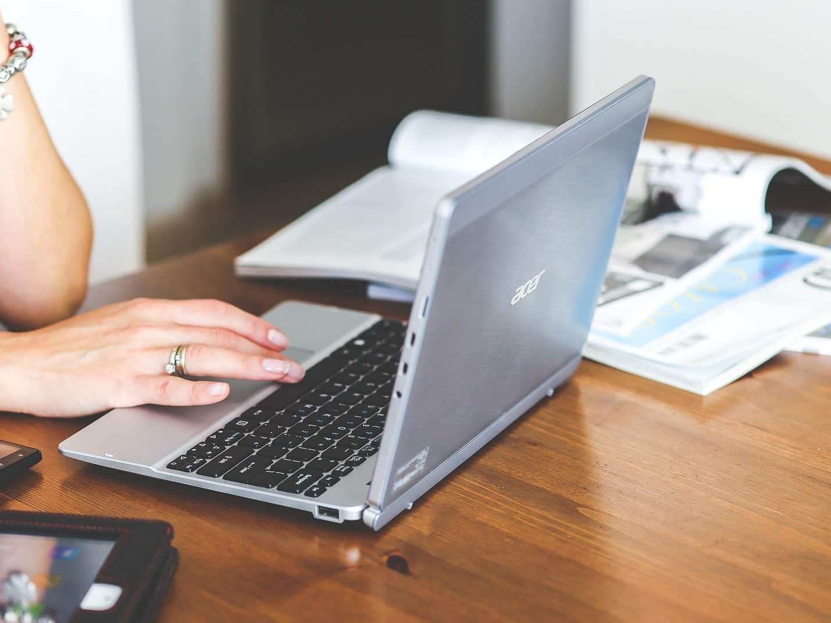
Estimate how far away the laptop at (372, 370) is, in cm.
119.8
